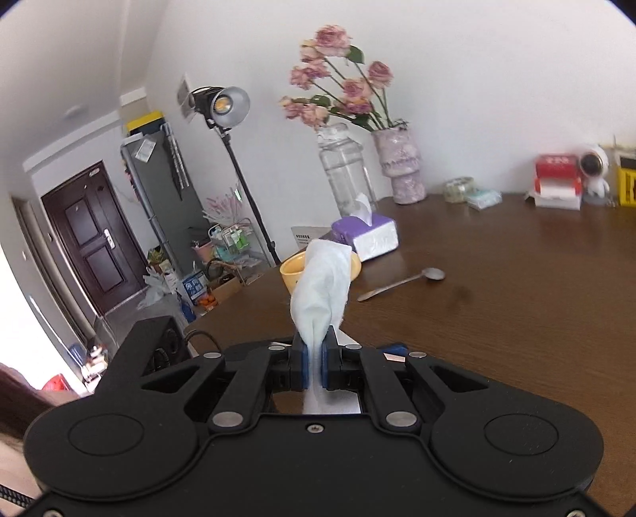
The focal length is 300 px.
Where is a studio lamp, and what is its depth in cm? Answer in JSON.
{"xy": [223, 108], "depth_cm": 108.7}
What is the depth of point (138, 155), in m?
2.288
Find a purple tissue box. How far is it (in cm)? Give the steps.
Position in the image: (372, 241)
Edge pixels: (362, 221), (368, 259)
Size in the image = √((368 - 362)² + (259 - 221)²) = 38 px
Real size ≈ 7.9 cm
Distance = focal length · real size / size in the image = 300 · 7.9 / 38 = 62.4 cm
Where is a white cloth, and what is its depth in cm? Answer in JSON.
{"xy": [318, 297], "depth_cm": 12.8}
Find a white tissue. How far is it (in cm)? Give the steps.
Position in the image: (363, 212)
Edge pixels: (361, 220), (367, 196)
Size in the image = √((367 - 361)² + (220 - 196)²) = 25 px
Real size ≈ 5.1 cm
Distance = focal length · real size / size in the image = 300 · 5.1 / 25 = 61.2 cm
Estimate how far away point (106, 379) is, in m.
0.129
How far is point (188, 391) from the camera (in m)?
0.065
